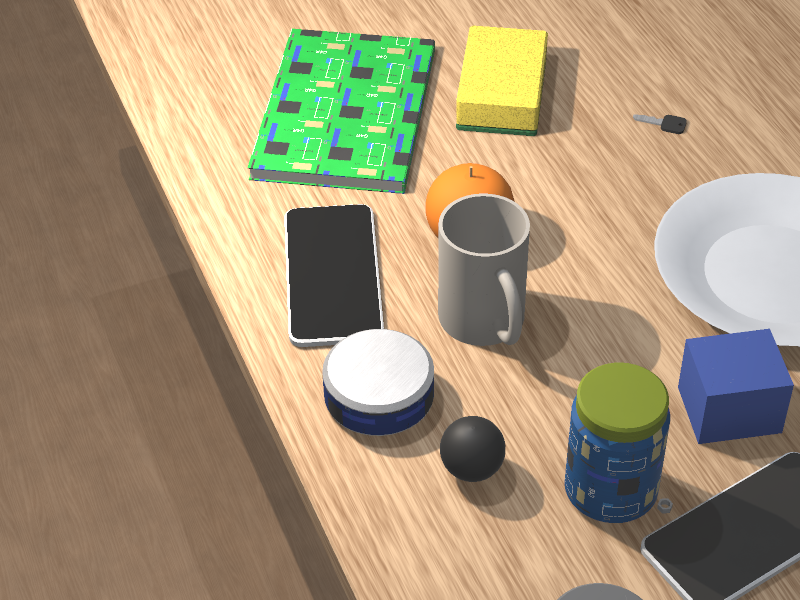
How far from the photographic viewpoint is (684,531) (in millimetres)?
1156

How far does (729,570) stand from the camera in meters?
1.13

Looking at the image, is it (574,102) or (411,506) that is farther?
(574,102)

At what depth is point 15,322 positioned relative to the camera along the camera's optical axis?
2378mm

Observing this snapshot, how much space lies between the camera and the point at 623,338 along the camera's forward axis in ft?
4.25

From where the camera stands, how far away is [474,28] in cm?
152.2

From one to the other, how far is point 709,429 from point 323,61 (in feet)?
1.78

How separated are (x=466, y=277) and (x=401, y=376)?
0.299 feet

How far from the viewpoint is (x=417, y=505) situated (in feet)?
3.89

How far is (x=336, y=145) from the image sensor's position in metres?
1.44

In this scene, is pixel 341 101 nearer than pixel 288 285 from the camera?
No

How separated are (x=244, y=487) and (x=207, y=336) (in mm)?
283

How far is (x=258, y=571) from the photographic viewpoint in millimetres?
2070

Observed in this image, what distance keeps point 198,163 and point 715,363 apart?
510mm

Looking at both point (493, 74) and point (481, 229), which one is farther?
point (493, 74)

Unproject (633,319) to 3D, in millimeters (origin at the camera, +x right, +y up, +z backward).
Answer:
(188, -16, -1310)

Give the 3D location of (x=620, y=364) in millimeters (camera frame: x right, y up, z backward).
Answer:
(154, -45, -1134)

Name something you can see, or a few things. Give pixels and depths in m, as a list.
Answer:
- key [665, 123]: 1.474 m
- ball [472, 448]: 1.166 m
